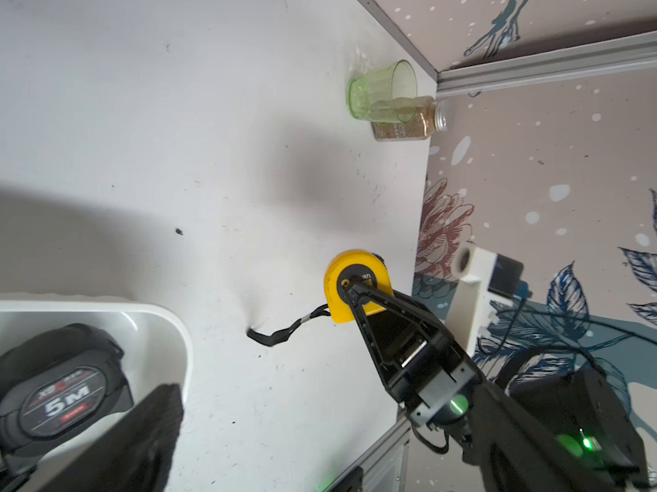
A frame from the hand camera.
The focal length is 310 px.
Sideways distance, fingertips to the spice jar near (426, 123)?
Options: 14.3 centimetres to the right | 14.3 centimetres to the left
-> 14.3 centimetres to the right
How far should I advance the hand so its fingertips are level with the spice jar near (426, 123)?
Options: 21.0 centimetres | 39.6 centimetres
-> 39.6 centimetres
